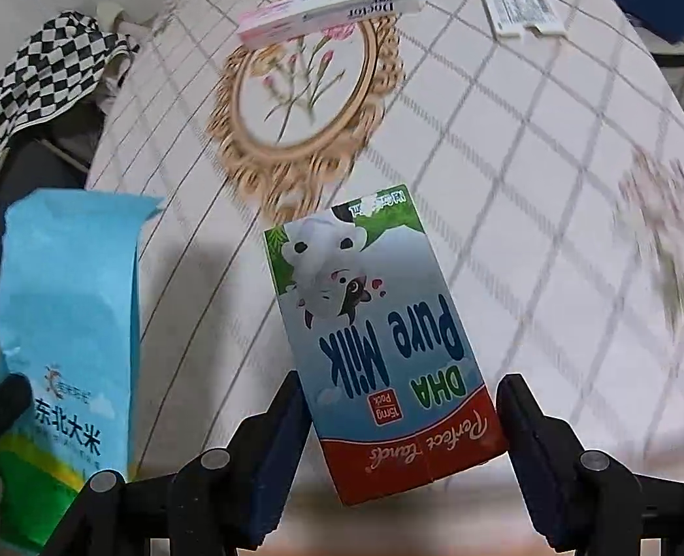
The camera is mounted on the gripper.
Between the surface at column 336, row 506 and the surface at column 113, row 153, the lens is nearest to the surface at column 336, row 506.
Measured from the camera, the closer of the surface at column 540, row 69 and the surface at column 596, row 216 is the surface at column 596, row 216.
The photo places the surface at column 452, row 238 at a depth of 26.4 cm.
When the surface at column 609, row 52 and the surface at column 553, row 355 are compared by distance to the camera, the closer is the surface at column 553, row 355.
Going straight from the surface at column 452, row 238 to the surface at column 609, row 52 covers 24.6 cm.
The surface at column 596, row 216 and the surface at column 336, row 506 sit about 26.5 cm from each other.
